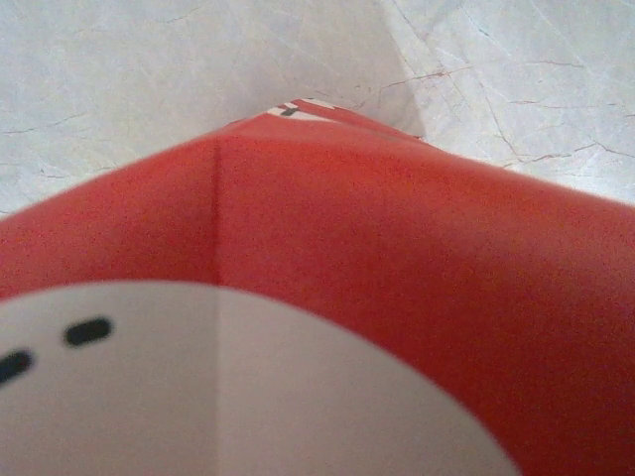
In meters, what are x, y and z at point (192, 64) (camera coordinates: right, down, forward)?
(-0.053, -0.077, 0.171)

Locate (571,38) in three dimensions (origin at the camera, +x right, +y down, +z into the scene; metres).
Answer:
(0.110, -0.086, 0.165)

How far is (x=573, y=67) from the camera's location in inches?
6.66

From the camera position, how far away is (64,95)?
0.577 feet

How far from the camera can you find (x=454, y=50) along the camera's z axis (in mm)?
167

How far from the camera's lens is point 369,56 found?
0.553 ft

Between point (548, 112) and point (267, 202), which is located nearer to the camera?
point (267, 202)

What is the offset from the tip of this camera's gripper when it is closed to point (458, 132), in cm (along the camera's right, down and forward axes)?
(6.6, -8.5, 8.8)

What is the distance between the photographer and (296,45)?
16.7 centimetres

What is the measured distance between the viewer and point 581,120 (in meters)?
0.178

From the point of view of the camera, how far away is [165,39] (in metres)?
0.167

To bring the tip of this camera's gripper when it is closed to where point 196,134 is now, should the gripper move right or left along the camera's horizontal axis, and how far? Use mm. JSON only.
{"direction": "left", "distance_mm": 56}

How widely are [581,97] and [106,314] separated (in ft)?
0.677

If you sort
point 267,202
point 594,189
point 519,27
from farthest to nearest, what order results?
1. point 594,189
2. point 519,27
3. point 267,202

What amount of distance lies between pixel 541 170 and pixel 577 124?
0.025 metres

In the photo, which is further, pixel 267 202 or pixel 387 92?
pixel 387 92

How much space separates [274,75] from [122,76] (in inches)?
2.68

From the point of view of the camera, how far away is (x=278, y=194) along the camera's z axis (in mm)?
62

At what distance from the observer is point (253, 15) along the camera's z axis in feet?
0.535

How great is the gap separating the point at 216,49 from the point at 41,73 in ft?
0.264

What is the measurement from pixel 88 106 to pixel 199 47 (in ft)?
0.195

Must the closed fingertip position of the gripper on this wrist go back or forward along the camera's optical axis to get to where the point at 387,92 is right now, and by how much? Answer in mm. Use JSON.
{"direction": "forward", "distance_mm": 82}

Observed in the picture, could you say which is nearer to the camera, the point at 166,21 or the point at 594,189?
the point at 166,21

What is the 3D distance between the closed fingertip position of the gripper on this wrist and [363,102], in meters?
0.129

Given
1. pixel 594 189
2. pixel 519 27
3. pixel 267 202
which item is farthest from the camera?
pixel 594 189

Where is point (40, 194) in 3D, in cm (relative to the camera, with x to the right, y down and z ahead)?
(-13.7, -2.2, 19.4)
